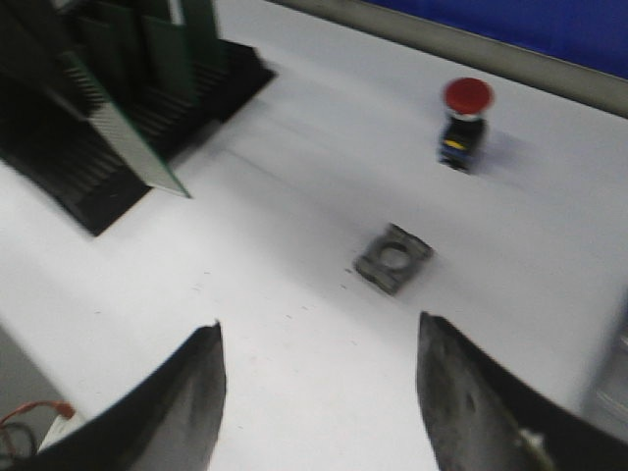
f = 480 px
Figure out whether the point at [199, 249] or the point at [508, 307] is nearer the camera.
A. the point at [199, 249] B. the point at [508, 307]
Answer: B.
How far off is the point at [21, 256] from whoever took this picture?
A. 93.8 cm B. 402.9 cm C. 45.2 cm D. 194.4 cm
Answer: C.
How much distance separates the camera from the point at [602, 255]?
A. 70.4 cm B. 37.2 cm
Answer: B.
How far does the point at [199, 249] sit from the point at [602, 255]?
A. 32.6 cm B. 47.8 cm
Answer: A.
